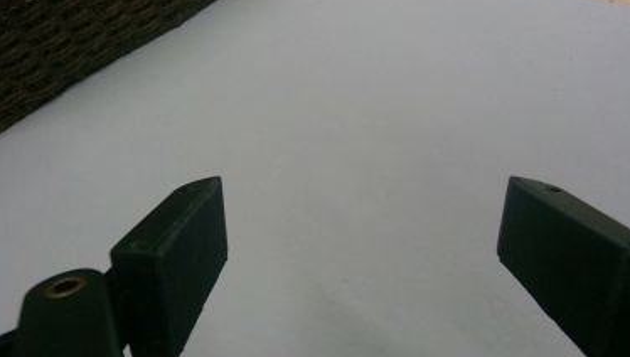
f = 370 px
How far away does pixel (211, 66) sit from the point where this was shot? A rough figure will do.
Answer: Pixel (211, 66) sits about 31 cm away.
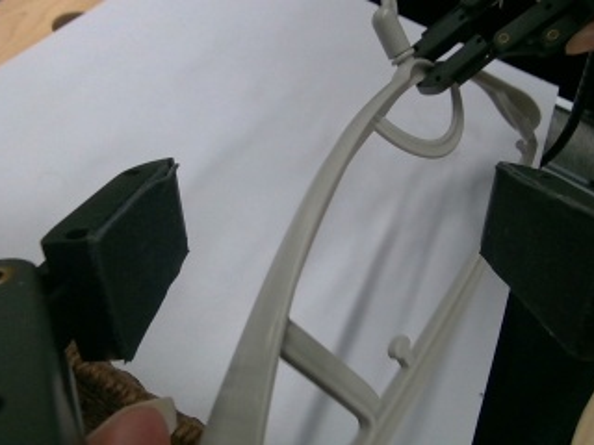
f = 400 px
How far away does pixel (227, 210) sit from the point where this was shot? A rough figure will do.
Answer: Pixel (227, 210) sits about 34 cm away.
